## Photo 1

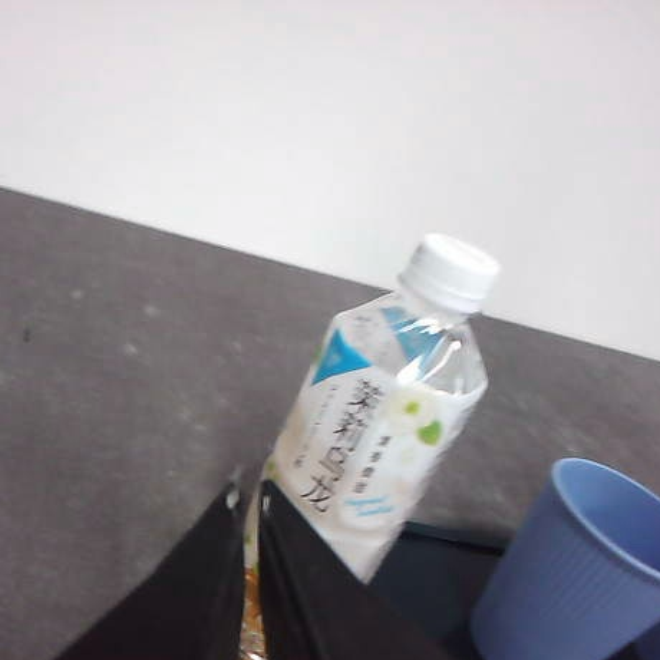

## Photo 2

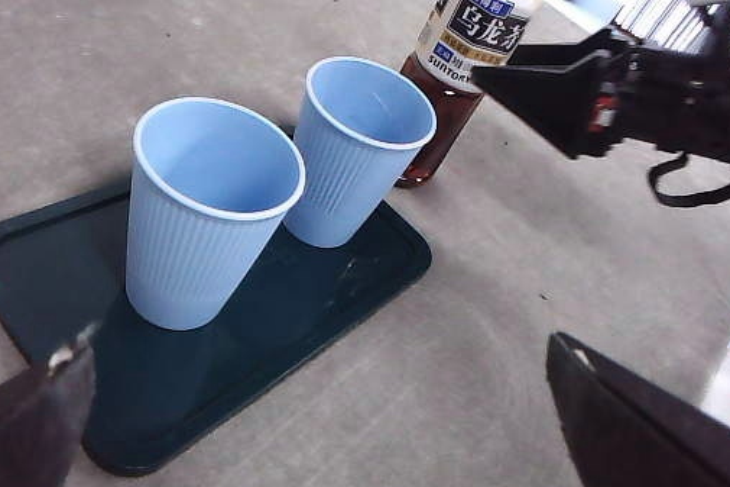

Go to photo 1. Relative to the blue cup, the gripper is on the left.
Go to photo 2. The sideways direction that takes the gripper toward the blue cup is left.
